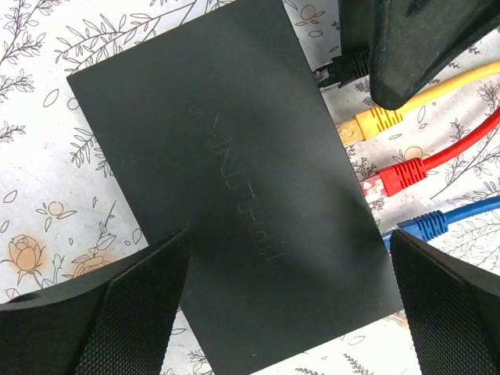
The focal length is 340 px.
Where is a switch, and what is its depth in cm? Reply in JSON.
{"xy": [229, 180], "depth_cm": 15.0}
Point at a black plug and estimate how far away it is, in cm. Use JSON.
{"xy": [338, 70], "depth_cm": 15.7}
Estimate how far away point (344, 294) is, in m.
0.156
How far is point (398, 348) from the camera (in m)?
0.189
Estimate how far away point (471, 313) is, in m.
0.082
